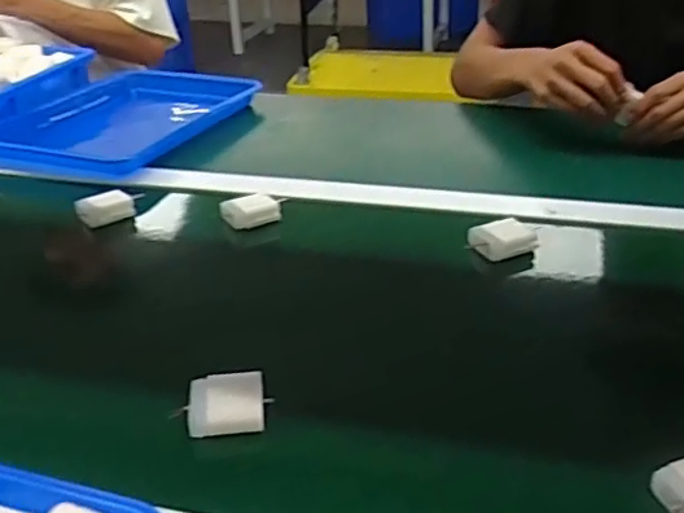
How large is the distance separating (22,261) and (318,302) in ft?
2.774

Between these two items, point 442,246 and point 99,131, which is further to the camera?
point 99,131

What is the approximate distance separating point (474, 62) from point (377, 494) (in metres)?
0.639

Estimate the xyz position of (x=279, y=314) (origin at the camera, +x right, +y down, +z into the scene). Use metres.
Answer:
(-0.072, 0.066, 0.838)

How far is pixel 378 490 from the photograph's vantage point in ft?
1.798

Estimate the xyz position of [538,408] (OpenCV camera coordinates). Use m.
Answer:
(0.267, 0.207, 0.995)

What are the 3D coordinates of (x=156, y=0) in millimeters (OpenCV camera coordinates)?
(-311, -428, 1222)

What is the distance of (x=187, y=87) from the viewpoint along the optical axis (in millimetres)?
1058

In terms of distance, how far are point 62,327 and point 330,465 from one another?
1012 mm

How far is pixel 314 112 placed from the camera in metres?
1.032

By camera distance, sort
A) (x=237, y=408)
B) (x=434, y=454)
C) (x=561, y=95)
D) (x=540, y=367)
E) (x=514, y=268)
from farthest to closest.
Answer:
(x=540, y=367)
(x=561, y=95)
(x=514, y=268)
(x=434, y=454)
(x=237, y=408)

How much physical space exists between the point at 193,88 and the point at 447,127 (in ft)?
1.216

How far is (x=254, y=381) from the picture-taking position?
1.614ft

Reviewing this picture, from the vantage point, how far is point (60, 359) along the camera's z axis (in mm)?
1430

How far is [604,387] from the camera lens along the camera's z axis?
36.00 inches

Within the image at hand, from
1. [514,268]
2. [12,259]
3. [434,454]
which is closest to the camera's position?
[434,454]

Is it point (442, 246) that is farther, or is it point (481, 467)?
point (442, 246)

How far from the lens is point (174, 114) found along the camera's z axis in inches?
41.39

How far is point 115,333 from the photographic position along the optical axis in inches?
56.49

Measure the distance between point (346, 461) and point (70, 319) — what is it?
39.96 inches

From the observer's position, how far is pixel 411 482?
1.750 feet

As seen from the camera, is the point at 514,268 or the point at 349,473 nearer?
the point at 349,473

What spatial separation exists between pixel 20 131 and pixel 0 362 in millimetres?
650
